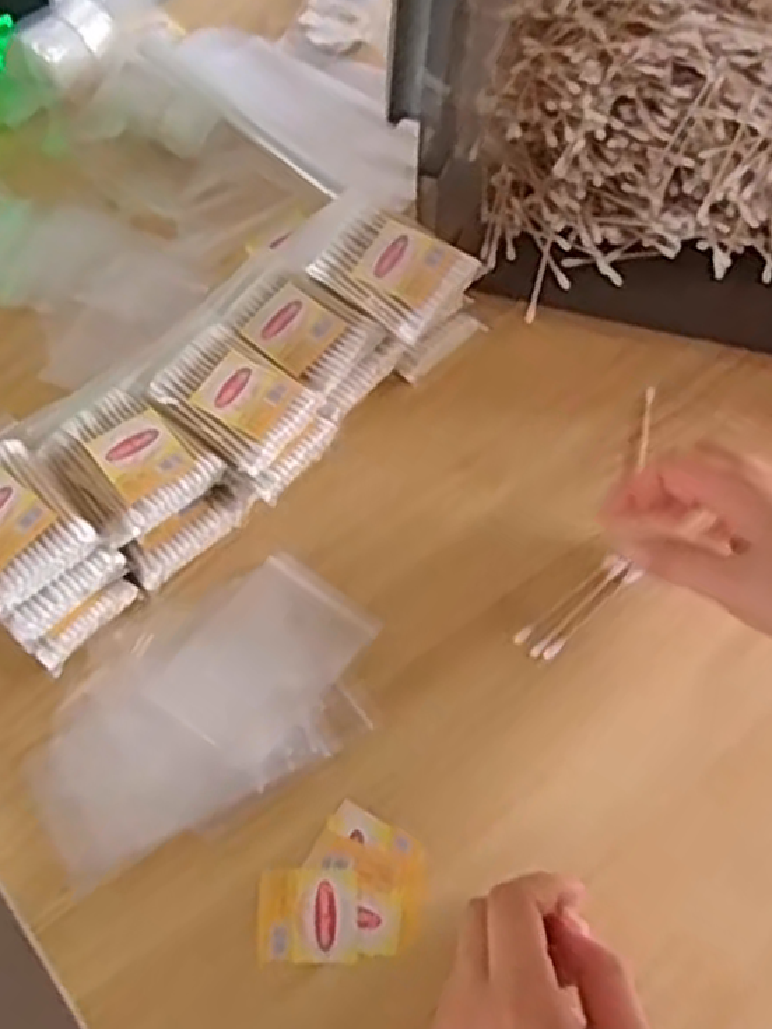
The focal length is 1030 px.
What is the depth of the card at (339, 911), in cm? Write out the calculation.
Edges: (257, 916), (403, 916)
Real size ≈ 6.3 cm
Apparent size = 403 - 257 = 146 px
Depth = focal length * real size / apparent size = 1030 * 6.3 / 146 = 44.4 cm
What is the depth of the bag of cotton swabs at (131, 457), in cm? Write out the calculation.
Edges: (89, 401), (179, 513)
Real size ≈ 7.0 cm
Apparent size = sqrt((179 - 89)^2 + (513 - 401)^2) = 144 px
Depth = focal length * real size / apparent size = 1030 * 7.0 / 144 = 50.1 cm
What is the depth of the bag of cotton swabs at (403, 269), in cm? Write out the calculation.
Edges: (345, 224), (457, 305)
Real size ≈ 7.2 cm
Apparent size = sqrt((457 - 345)^2 + (305 - 224)^2) = 138 px
Depth = focal length * real size / apparent size = 1030 * 7.2 / 138 = 53.7 cm
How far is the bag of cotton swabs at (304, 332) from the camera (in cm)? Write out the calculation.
Edges: (244, 288), (356, 365)
Real size ≈ 7.1 cm
Apparent size = sqrt((356 - 244)^2 + (365 - 288)^2) = 136 px
Depth = focal length * real size / apparent size = 1030 * 7.1 / 136 = 53.8 cm
